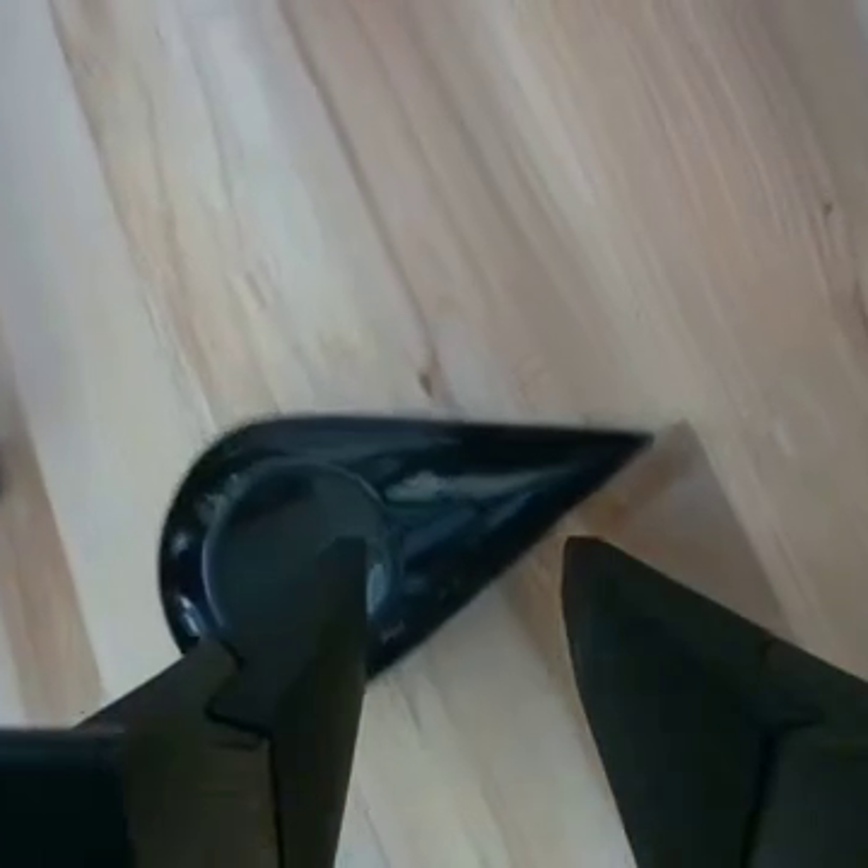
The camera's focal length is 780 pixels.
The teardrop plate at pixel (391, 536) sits 1.8cm from the gripper's fingertips.
